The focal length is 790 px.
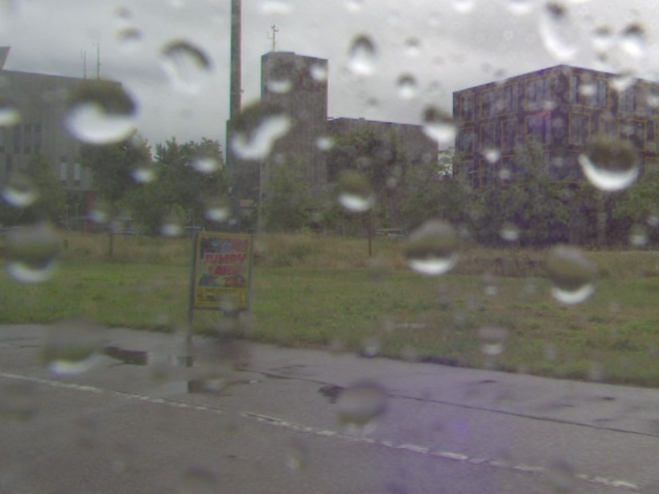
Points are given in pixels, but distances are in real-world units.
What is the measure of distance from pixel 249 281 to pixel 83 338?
1.99 m

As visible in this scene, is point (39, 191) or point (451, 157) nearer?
point (451, 157)

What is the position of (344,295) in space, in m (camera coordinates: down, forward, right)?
(0.88, 15.04, 0.33)

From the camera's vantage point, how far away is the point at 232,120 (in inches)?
392

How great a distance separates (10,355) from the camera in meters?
8.84

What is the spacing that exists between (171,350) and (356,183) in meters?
18.2

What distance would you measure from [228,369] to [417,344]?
250 cm

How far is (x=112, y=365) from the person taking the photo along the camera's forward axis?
8033 millimetres

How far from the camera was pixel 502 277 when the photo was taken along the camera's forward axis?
20.8 m

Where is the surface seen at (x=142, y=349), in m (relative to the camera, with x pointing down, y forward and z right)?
(1.08, 9.31, -1.97)

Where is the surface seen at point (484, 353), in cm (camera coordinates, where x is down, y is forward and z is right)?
(107, 816, 162)

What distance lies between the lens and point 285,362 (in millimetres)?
8033

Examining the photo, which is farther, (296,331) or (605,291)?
(605,291)

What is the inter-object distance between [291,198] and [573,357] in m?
64.8

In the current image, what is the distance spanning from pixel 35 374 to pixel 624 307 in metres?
9.16

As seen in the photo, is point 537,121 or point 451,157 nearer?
point 451,157

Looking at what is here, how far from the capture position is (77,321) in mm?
11962

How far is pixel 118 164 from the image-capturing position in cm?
3300

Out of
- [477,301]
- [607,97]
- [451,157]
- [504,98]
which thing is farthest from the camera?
[504,98]

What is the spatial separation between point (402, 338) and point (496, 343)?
1096mm

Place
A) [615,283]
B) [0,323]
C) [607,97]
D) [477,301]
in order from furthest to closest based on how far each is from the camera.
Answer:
[607,97] → [615,283] → [477,301] → [0,323]

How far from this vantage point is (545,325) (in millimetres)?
10397

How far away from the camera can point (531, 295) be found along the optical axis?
51.5 feet
